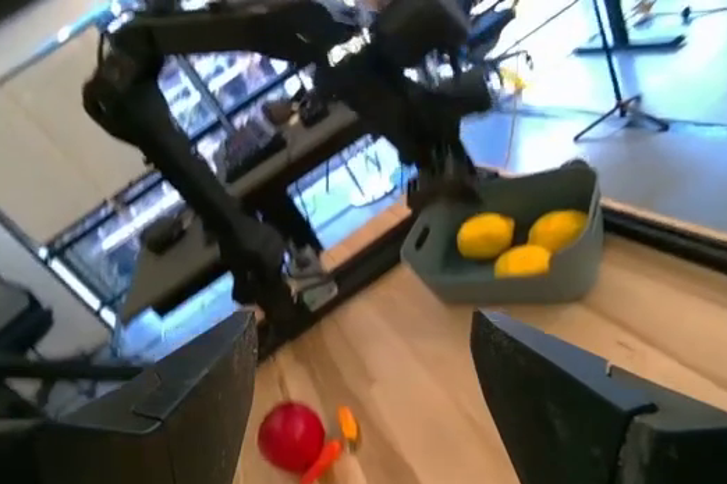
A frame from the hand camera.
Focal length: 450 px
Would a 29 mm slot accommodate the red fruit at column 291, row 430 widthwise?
No
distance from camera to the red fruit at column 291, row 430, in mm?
About 447 mm
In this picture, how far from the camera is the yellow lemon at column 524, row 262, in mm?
About 454 mm
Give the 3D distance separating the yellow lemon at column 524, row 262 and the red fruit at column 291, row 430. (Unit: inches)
About 11 in
